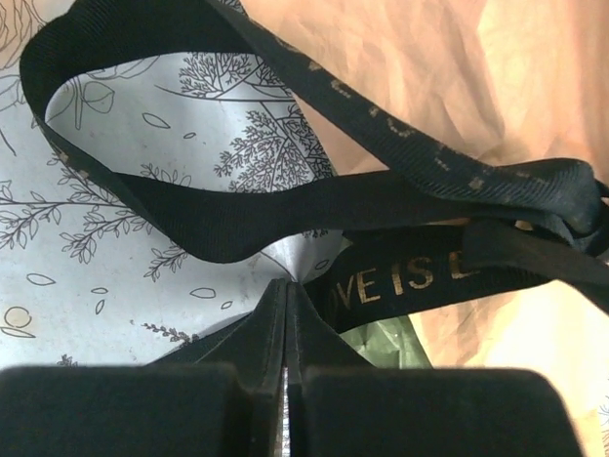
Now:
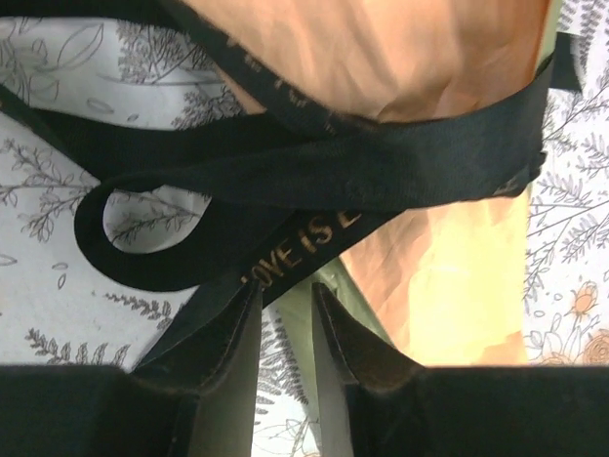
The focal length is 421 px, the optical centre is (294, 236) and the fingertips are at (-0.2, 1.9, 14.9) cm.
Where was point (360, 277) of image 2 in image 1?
[430, 341]
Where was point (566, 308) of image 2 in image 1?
out of view
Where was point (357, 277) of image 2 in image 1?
[426, 340]
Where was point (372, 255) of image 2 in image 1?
[446, 317]
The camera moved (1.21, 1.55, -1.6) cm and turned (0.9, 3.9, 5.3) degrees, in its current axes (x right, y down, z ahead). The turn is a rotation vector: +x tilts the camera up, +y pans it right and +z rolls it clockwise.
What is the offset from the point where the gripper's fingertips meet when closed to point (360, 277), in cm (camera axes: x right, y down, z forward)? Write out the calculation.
In image 1: (430, 341)
Lens distortion: small
With the camera's turn undone = (430, 341) rotated by (-0.9, -3.9, -5.3) degrees = (409, 334)
Disparity in y = 334 − 277 = 57 px
Pixels from centre = 334 − 236 = 98 px
Depth = (focal length × move down − pixels from centre × move ahead) ÷ disparity = (421 × 1.55 − 98 × (-1.6)) ÷ 57 = (652.55 − (-156.8)) ÷ 57 = 809.35 ÷ 57 = 14.2 cm
Right of the camera = (x − centre x) × depth ÷ focal length = (360 − 294) × 14.2 ÷ 421 = 2.2 cm
Down from the camera = (y − centre y) × depth ÷ focal length = (277 − 236) × 14.2 ÷ 421 = 1.4 cm
Offset = (right, down, depth) − fingertips = (2.2, 1.4, 14.2) − (-0.2, 1.9, 14.9) = (2.4, -0.5, -0.7) cm
Would the fingertips close on that exact spot? maybe
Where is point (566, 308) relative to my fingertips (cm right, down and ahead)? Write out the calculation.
In image 1: out of view, so can't triangulate
Estimated depth ≈ 23.3 cm
Right of the camera = (x − centre x) × depth ÷ focal length = (566 − 294) × 23.3 ÷ 421 = 15.1 cm
Down from the camera = (y − centre y) × depth ÷ focal length = (308 − 236) × 23.3 ÷ 421 = 4.0 cm
Offset = (right, down, depth) − fingertips = (15.1, 4.0, 23.3) − (-0.2, 1.9, 14.9) = (15.3, 2.1, 8.4) cm
Would the fingertips close on that exact spot? no
